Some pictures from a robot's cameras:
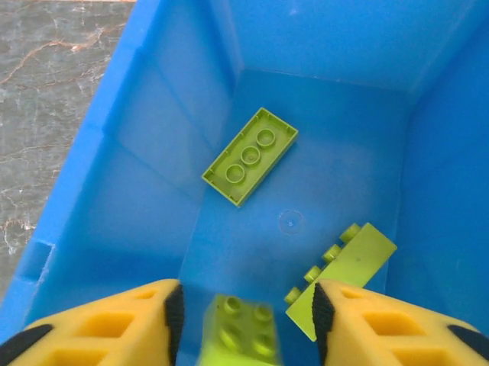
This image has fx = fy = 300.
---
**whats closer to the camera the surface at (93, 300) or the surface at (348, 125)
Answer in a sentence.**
Out of the surface at (93, 300) and the surface at (348, 125), closest to the camera is the surface at (93, 300).

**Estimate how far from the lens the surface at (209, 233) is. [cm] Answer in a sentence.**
The image puts the surface at (209, 233) at a depth of 19.8 cm.

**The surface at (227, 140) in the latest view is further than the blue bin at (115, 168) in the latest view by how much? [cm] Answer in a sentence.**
The depth of the surface at (227, 140) in the latest view exceeds that of the blue bin at (115, 168) in the latest view by 10.4 cm.

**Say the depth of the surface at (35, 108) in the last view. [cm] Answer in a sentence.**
The distance between the lens and the surface at (35, 108) in the last view is 25.6 cm.

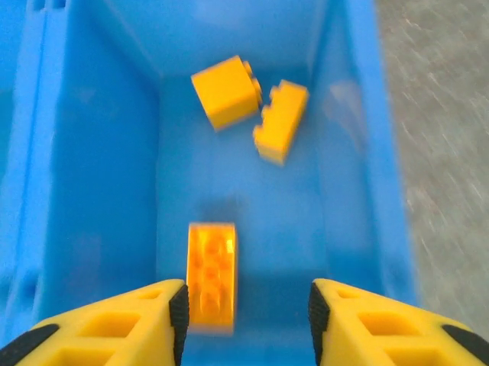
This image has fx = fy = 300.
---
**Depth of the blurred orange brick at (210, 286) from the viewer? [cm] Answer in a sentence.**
In this image, the depth of the blurred orange brick at (210, 286) is roughly 19.3 cm.

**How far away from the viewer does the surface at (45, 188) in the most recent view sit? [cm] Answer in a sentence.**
The estimated depth of the surface at (45, 188) in the most recent view from the camera is 12.4 cm.

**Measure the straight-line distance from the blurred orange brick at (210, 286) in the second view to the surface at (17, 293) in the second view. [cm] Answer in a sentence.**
The distance of the blurred orange brick at (210, 286) in the second view from the surface at (17, 293) in the second view is about 10.4 cm.

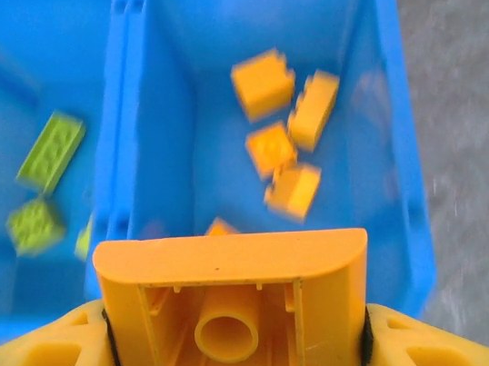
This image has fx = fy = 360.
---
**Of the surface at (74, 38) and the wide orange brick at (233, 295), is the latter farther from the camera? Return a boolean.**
false

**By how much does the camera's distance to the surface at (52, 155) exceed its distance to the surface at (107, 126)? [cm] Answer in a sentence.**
The camera's distance to the surface at (52, 155) is greater than its distance to the surface at (107, 126) by 11.3 cm.

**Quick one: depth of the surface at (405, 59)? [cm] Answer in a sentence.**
The estimated depth of the surface at (405, 59) from the camera is 30.9 cm.

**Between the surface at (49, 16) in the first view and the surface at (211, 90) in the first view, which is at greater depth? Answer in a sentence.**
Between the surface at (49, 16) in the first view and the surface at (211, 90) in the first view, the object deeper in the scene is the surface at (49, 16) in the first view.

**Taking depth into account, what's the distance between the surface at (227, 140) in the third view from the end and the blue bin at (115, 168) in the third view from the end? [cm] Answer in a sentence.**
In the real scene, the surface at (227, 140) in the third view from the end and the blue bin at (115, 168) in the third view from the end are separated by 11.3 cm, point to point.

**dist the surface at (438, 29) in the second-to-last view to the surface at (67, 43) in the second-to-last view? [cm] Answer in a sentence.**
In the real scene, the surface at (438, 29) in the second-to-last view and the surface at (67, 43) in the second-to-last view are separated by 27.1 cm, point to point.

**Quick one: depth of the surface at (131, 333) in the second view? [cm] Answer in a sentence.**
Measured from the camera, the surface at (131, 333) in the second view is 6.0 cm away.

